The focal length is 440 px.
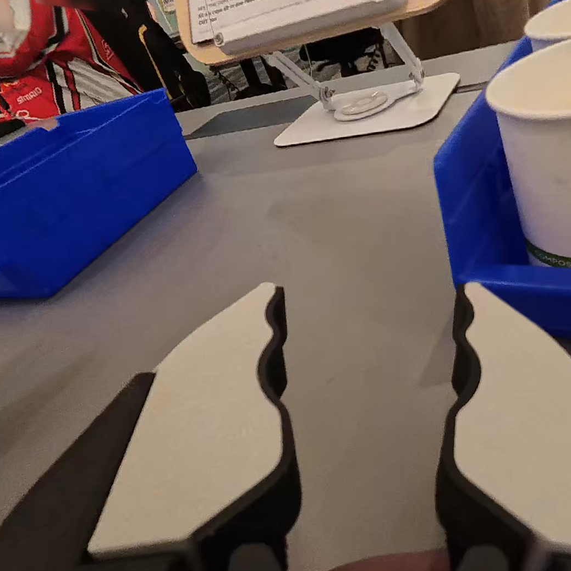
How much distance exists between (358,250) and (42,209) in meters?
0.303

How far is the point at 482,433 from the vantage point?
2.77 inches

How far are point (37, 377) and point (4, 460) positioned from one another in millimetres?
79

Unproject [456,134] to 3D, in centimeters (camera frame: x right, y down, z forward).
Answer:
(7.6, -6.5, 18.6)

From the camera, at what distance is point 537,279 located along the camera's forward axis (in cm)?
17.1

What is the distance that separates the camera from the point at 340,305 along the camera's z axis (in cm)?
29.5

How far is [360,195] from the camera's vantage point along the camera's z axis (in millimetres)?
412

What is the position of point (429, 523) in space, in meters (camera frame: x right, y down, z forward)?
(0.057, 0.095, 0.161)

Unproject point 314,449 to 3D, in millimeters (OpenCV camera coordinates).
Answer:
(16, 81, 214)

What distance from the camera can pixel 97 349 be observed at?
37.6 centimetres

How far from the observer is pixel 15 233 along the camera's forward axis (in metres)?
0.447

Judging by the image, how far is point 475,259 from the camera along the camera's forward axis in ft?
0.650

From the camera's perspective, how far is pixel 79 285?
0.490 meters

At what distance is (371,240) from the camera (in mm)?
346

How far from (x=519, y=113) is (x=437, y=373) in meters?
0.127
